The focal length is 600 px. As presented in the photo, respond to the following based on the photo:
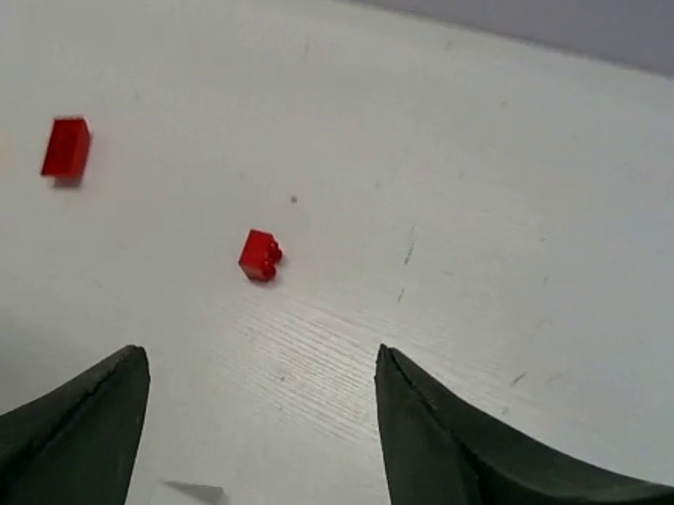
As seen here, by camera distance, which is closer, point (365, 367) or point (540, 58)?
point (365, 367)

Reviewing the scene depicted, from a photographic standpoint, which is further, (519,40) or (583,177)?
(519,40)

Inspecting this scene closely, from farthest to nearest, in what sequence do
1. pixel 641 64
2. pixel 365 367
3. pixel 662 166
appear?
pixel 641 64 > pixel 662 166 > pixel 365 367

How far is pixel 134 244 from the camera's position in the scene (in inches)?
20.85

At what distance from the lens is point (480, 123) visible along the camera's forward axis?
53.7 cm

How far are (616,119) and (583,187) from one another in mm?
71

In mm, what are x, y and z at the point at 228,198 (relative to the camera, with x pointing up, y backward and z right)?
(48, -537, -98)

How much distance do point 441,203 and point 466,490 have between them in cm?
44.3

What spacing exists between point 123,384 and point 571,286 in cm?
41.3

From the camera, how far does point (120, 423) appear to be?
122 millimetres

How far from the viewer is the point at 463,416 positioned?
10.0 cm

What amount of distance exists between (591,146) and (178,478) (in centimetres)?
42.8

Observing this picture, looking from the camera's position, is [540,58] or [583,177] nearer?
[583,177]

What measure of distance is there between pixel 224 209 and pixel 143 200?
0.266 ft

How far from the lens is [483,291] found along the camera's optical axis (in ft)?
1.566

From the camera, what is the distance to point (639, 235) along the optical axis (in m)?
0.482

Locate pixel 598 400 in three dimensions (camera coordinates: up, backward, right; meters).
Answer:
(-0.107, -0.435, 0.187)

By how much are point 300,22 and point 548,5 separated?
23.0cm

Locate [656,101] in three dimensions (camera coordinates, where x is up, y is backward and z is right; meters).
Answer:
(0.125, -0.527, 0.265)

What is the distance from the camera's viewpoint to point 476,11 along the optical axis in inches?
21.91

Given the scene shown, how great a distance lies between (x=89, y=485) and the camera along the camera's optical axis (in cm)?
10.1

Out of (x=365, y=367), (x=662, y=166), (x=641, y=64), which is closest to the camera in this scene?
(x=365, y=367)

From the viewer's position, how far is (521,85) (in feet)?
1.796
